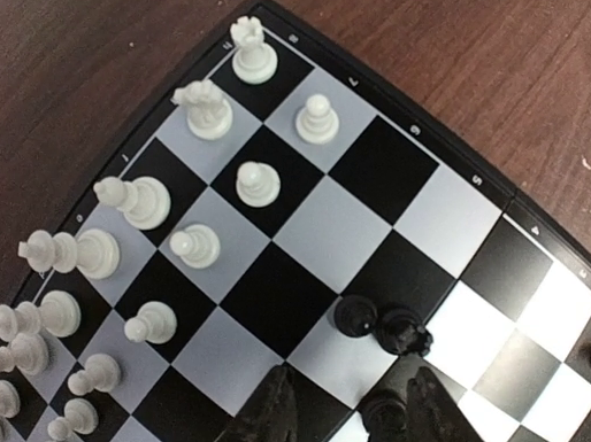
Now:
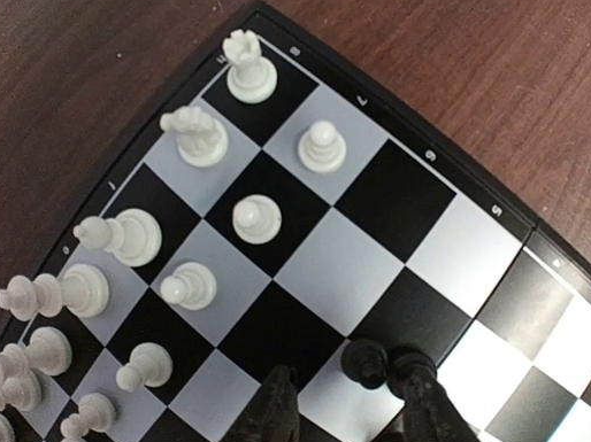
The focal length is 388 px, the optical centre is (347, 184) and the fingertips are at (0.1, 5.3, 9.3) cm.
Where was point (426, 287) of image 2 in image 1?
[412, 249]
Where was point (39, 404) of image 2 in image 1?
[46, 368]
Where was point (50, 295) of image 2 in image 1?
[66, 251]
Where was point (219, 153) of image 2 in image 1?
[224, 127]
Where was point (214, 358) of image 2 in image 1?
[216, 316]
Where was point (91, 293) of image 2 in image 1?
[103, 254]
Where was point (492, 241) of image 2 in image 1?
[474, 208]
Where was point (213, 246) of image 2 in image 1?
[217, 210]
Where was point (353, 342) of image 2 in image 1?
[345, 299]
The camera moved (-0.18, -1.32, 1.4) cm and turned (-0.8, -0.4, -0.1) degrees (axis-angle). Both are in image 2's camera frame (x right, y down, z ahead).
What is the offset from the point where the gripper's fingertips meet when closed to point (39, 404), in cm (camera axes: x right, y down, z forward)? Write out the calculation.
In image 1: (46, 368)
Lens distortion: too large to triangulate
Depth by eye ≈ 10.7 cm
Right of the camera ≈ -12.7 cm
Down from the camera ≈ 9.1 cm
From the fingertips = (right, down, depth) - fingertips = (-12.7, 9.1, 10.7) - (0.1, 5.3, 9.3) = (-12.8, 3.8, 1.4) cm
Between the fingers? no
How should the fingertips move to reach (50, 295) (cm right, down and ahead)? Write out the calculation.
In image 1: (66, 251)
Lens distortion: too large to triangulate
Depth by eye ≈ 9.0 cm
Right of the camera ≈ -9.0 cm
Down from the camera ≈ 3.4 cm
From the fingertips = (right, down, depth) - fingertips = (-9.0, 3.4, 9.0) - (0.1, 5.3, 9.3) = (-9.1, -1.9, -0.3) cm
Between the fingers? no
